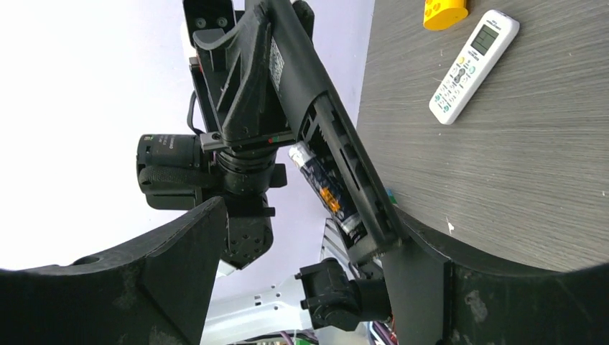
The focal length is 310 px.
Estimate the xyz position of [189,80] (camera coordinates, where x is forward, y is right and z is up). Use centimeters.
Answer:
(64.8, -24.6, 19.4)

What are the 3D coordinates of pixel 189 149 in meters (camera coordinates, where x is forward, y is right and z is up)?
(0.278, -0.105, 0.022)

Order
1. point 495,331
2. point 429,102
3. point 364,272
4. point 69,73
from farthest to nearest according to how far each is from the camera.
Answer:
point 69,73 > point 364,272 > point 429,102 > point 495,331

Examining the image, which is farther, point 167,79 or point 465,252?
point 167,79

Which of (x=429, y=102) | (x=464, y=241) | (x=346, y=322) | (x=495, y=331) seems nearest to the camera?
(x=495, y=331)

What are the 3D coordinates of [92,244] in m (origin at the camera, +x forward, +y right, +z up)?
(0.654, -0.455, -0.151)

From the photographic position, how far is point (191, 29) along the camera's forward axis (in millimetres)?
257

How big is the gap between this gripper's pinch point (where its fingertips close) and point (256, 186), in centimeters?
15.5

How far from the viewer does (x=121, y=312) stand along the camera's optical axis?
0.217ft

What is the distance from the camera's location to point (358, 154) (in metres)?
0.111

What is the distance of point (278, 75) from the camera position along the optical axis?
0.146 metres

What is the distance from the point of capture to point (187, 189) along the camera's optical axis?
0.286 meters

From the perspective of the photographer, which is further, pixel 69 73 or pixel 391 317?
pixel 69 73

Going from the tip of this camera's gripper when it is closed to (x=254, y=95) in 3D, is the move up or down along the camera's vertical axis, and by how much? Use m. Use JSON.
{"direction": "up", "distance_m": 0.059}

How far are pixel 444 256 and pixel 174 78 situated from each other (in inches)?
26.59

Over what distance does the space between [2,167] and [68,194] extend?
0.388 ft

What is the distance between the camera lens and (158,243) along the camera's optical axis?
91mm

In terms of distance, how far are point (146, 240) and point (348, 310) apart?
38.6cm

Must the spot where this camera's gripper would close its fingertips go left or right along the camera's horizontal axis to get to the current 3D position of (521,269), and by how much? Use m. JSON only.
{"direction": "right", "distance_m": 0.053}

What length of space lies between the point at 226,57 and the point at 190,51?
0.068 metres

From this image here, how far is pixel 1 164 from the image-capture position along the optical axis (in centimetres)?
59.1

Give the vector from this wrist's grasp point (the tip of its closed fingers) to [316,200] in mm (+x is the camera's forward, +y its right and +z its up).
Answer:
(624, 28, -49)

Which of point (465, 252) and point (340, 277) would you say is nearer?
point (465, 252)

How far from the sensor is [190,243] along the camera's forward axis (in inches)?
4.13

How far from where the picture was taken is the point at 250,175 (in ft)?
0.915

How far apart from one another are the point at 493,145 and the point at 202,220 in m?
0.341

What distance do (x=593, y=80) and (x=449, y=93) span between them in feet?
0.475
